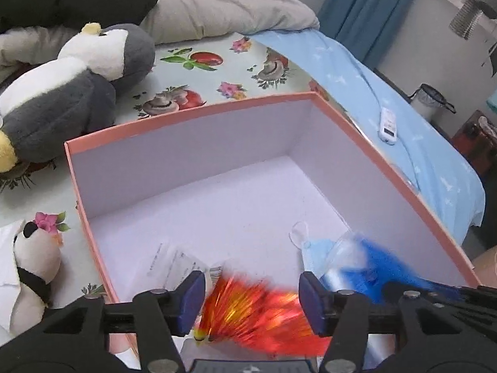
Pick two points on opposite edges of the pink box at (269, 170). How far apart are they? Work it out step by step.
Actual size ≈ 21.4 cm
Edge pixels: (266, 97), (274, 281)
Apparent size = √((274 - 266)² + (281 - 97)²) = 184 px
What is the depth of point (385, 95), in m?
0.72
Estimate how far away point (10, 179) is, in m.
0.30
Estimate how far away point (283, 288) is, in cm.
32.9
